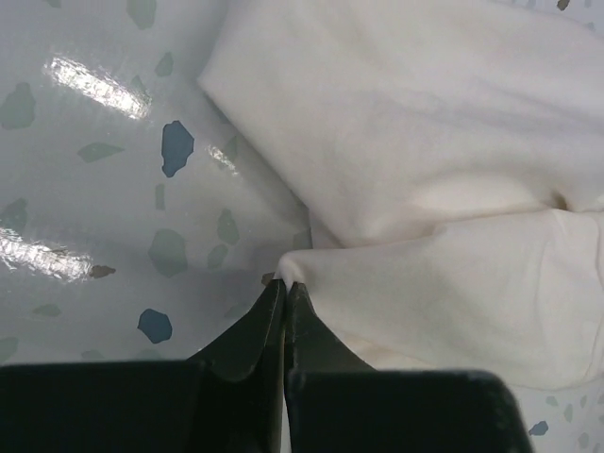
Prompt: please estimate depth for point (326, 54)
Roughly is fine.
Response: About 142 millimetres

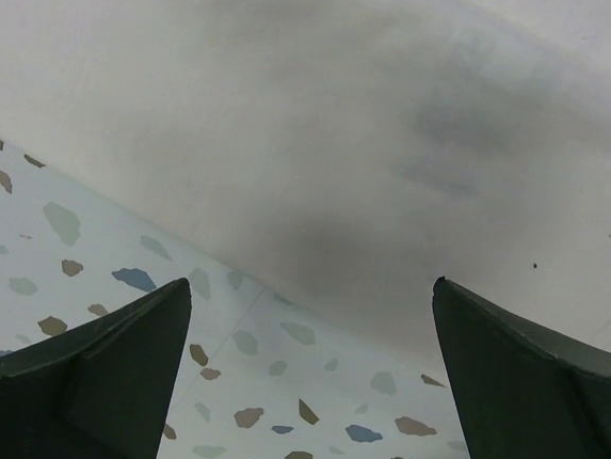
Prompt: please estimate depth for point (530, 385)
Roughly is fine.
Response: About 81 millimetres

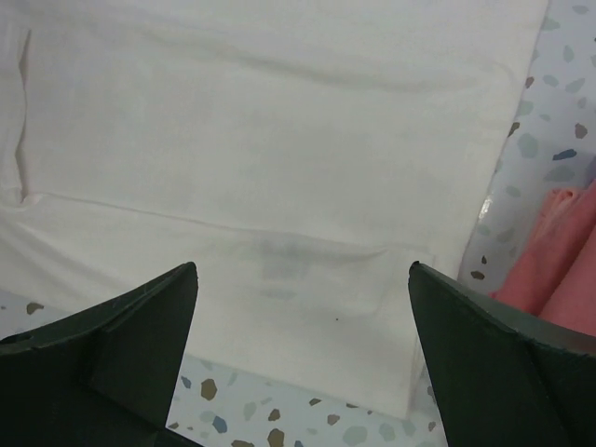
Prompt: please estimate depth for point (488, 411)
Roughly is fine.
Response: About 86 millimetres

